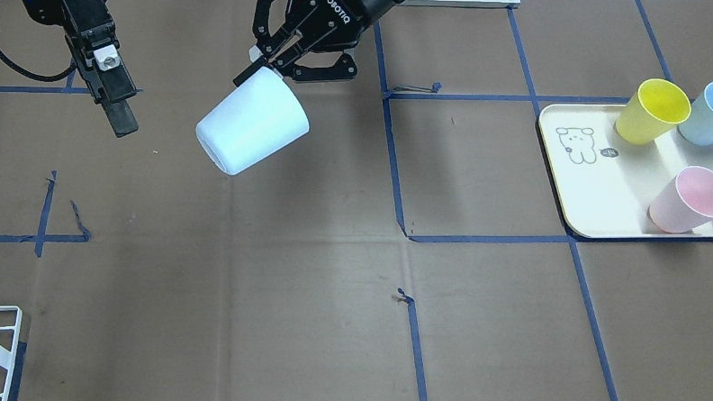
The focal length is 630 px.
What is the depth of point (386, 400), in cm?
76.1
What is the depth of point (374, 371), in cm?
77.6
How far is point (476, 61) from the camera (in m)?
1.031
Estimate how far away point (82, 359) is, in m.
0.768
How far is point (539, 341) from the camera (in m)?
0.804
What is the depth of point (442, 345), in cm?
79.7
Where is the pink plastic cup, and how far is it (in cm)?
(697, 197), 87.6 cm
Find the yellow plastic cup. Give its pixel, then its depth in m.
(660, 106), 0.938 m
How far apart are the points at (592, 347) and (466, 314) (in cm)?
16.2
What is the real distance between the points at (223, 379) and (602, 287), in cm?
51.8
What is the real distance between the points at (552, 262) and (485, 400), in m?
0.217
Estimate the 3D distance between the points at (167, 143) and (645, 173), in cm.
71.5
